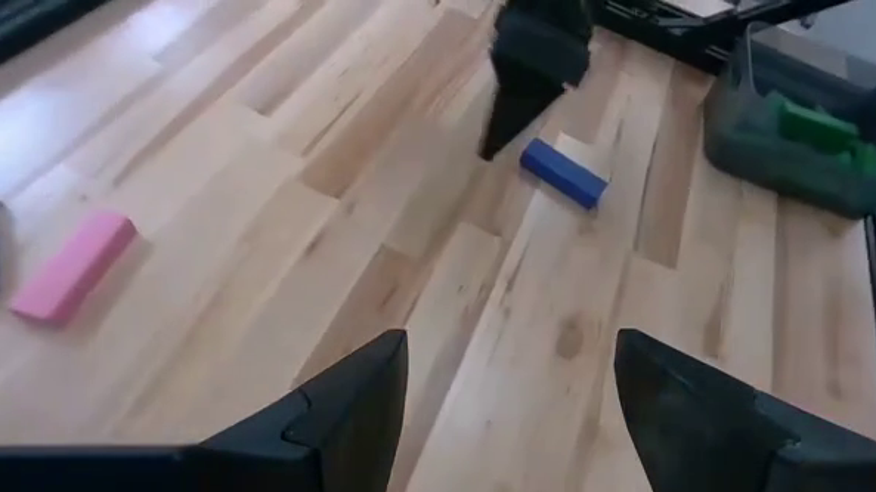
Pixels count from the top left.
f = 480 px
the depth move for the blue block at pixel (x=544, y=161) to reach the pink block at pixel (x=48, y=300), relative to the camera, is closer
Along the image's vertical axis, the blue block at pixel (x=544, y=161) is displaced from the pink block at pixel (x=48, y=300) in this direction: up.
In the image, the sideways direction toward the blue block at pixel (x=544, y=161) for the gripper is right.
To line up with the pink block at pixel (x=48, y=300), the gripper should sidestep left.
